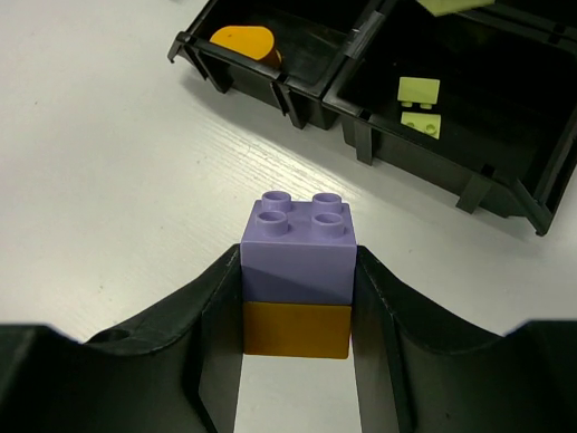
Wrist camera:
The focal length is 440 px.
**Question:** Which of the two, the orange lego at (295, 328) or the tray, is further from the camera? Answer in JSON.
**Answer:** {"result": "tray"}

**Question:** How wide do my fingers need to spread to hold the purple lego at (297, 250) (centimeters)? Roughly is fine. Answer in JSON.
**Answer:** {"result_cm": 3}

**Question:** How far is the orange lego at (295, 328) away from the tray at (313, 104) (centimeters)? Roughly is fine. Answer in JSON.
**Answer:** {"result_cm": 25}

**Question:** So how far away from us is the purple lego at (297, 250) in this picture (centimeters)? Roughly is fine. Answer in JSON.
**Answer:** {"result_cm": 12}

